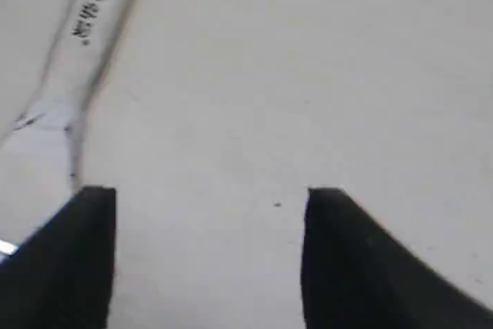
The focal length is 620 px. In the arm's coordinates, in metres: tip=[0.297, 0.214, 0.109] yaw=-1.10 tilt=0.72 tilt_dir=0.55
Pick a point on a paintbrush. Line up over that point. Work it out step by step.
Paintbrush: at (58, 90)
Going straight down, the gripper lands at: (227, 279)
Offset right in the image ≈ -0.079 m
Offset up in the image ≈ 0.083 m
Image right, in the arm's axes = (cos(yaw), sin(yaw)) = (cos(-1.10), sin(-1.10)) = (0.454, -0.891)
Image up, in the arm's axes = (-sin(yaw), cos(yaw)) = (0.891, 0.454)
Move = offset right * image right + offset up * image up = -0.079 * (0.454, -0.891) + 0.083 * (0.891, 0.454) = (0.038, 0.108) m
Goal = tip + move = (0.297, 0.214) + (0.038, 0.108) = (0.335, 0.322) m
Length of the move = sqrt(0.038^2 + 0.108^2) = 0.114 m
Lined up already (within 0.02 m)? 0.114 >= 0.02, so no
